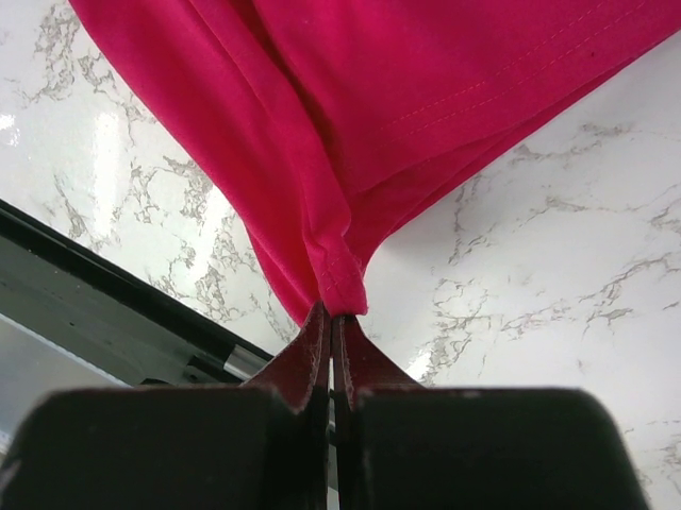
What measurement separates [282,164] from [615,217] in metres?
0.142

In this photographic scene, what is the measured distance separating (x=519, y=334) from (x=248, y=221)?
15.5 cm

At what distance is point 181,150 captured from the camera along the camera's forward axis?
0.729 ft

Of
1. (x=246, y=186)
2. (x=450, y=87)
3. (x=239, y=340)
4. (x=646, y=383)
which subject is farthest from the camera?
(x=239, y=340)

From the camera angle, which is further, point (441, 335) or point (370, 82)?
point (441, 335)

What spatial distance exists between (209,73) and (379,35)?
71 millimetres

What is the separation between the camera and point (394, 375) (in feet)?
0.274

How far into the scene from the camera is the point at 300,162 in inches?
6.56

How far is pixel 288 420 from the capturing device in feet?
0.139

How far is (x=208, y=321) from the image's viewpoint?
0.309m

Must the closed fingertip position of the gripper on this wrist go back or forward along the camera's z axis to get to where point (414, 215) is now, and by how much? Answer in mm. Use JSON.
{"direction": "forward", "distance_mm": 47}

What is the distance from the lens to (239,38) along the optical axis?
15.8 cm

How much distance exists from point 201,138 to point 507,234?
5.67 inches

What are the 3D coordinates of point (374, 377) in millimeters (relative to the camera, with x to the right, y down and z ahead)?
(7, 24, 83)

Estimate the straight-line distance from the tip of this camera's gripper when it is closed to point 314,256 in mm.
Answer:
22

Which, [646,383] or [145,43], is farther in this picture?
[646,383]

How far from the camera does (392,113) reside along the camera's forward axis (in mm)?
167

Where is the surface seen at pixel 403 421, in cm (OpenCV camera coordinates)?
(0.5, 1.3, 3.2)

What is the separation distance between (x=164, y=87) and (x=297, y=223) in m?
0.081

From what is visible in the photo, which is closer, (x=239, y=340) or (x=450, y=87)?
(x=450, y=87)

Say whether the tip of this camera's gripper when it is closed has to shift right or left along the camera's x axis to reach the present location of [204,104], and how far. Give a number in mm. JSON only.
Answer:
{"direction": "left", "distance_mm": 55}

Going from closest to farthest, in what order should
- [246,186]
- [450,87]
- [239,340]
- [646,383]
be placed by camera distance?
[450,87] → [246,186] → [646,383] → [239,340]

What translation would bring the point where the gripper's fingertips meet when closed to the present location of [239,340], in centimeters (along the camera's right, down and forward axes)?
(-7.2, 4.3, 16.2)

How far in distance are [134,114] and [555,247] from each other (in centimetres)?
22.1

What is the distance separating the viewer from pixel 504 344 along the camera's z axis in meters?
0.231

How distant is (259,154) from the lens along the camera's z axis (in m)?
0.177

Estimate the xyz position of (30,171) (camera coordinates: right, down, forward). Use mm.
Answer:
(-202, -55, 270)
